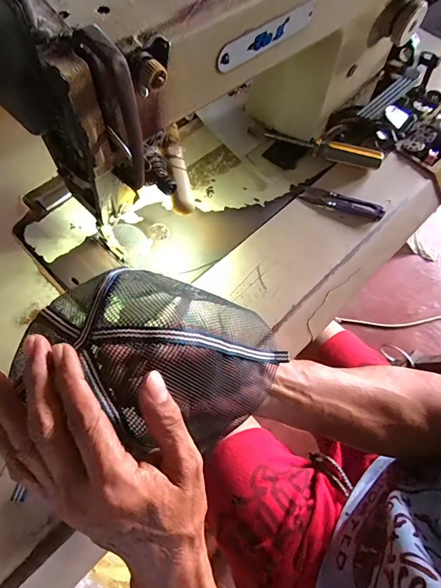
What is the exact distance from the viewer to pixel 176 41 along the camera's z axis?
8.98 inches

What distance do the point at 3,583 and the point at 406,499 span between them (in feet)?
1.10

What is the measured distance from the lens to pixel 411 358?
1029 millimetres

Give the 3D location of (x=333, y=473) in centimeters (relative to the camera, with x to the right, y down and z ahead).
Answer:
(14.0, 22.1, 45.7)

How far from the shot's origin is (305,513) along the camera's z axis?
1.382 ft

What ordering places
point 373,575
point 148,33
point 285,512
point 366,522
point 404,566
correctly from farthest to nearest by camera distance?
1. point 285,512
2. point 366,522
3. point 373,575
4. point 404,566
5. point 148,33

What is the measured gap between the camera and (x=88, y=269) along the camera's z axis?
1.275ft

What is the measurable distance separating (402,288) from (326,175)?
3.213 feet

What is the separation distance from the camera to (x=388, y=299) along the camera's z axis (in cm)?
126.2

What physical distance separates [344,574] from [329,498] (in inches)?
3.40

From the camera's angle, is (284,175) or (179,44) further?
(284,175)

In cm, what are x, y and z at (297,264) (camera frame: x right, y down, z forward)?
(8.5, -3.3, 40.8)

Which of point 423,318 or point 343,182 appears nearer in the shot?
point 343,182

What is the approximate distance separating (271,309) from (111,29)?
0.27m

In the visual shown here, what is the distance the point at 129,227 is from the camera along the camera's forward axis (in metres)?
0.41

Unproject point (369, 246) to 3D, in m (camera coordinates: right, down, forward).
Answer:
(0.173, -0.055, 0.428)

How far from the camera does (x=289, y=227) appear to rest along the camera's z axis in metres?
0.43

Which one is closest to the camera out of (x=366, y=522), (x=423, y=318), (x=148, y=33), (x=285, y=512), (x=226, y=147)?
(x=148, y=33)

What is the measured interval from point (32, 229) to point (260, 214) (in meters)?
0.26

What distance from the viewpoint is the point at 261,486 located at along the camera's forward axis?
1.410ft

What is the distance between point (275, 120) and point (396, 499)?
43.3 cm

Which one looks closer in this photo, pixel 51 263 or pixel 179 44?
pixel 179 44

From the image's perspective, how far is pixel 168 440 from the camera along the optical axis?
8.09 inches
